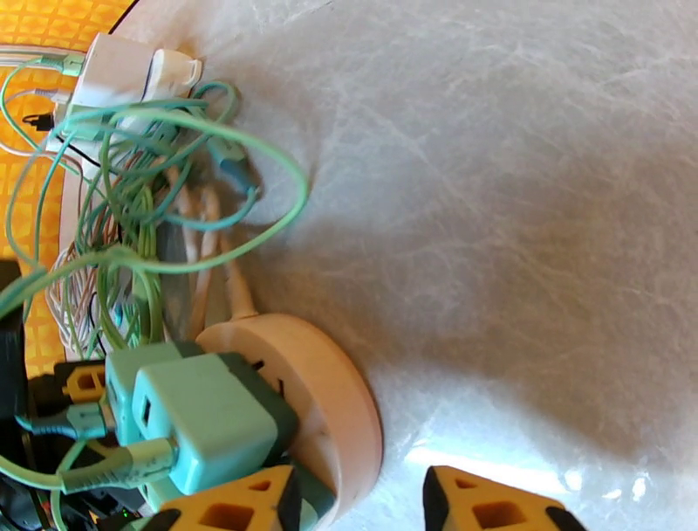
Prompt: Which of the teal plug @ <209, 419> and the spot at <365, 159> is the camera farther from?
Response: the spot at <365, 159>

Prompt: Depth estimate for the spot at <587, 362>, please.
Response: 9.3 centimetres

Prompt: Camera-to-spot at <581, 407> range?
Response: 9.4 centimetres

